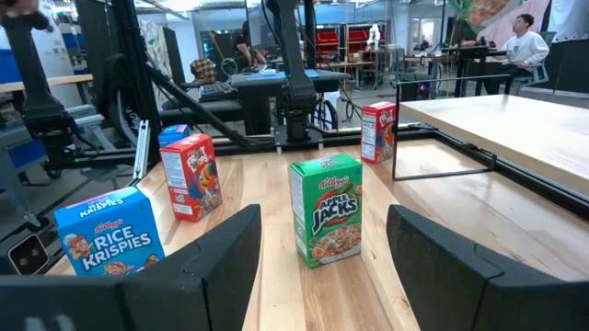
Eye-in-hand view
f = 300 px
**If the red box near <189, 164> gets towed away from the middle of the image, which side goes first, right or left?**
Left

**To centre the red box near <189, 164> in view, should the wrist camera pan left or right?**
Left

